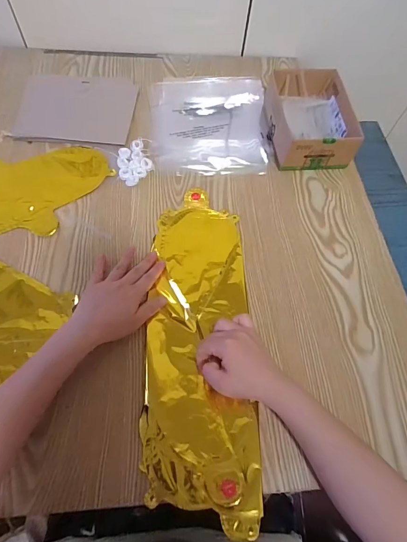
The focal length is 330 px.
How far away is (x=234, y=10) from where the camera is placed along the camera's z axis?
66.7 cm

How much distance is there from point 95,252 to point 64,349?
0.538 ft

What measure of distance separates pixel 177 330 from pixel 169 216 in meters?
0.183

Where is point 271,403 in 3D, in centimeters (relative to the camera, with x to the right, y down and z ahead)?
(7.7, 15.0, 38.5)

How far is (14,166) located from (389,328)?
63.8 centimetres

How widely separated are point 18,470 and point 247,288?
34.9 cm

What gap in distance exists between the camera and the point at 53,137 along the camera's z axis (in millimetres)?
588

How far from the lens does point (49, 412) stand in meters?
0.395

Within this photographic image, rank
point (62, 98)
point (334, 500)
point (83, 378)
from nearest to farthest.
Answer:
point (334, 500) < point (83, 378) < point (62, 98)

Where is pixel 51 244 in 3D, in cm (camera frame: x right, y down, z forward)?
(-22.7, -4.0, 49.4)

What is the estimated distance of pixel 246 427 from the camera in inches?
15.75

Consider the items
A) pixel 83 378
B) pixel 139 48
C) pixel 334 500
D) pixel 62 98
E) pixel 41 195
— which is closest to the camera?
pixel 334 500

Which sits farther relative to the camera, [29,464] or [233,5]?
[233,5]

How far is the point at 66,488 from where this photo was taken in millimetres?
363

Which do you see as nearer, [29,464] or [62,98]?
[29,464]

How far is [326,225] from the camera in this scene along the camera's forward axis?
545 millimetres

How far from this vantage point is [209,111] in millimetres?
646

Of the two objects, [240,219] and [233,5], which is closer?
[240,219]

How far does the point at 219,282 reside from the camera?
1.583ft

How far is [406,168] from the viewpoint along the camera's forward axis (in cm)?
134.9

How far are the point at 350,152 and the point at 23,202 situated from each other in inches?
21.41

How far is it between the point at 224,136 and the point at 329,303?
1.171 feet

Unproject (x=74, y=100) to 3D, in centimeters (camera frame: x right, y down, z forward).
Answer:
(-24.7, -32.8, 62.4)
